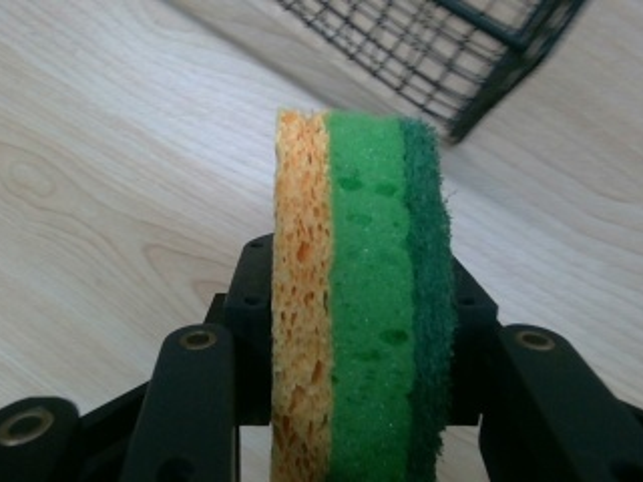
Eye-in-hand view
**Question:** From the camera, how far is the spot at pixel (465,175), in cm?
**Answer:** about 19.3 cm

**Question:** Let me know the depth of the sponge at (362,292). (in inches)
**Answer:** about 2.5 in

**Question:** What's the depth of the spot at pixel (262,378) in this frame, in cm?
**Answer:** about 7.6 cm

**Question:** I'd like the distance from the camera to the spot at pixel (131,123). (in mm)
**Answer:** about 201 mm

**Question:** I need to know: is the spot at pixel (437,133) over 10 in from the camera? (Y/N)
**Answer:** N

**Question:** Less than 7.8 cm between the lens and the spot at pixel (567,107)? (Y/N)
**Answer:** N

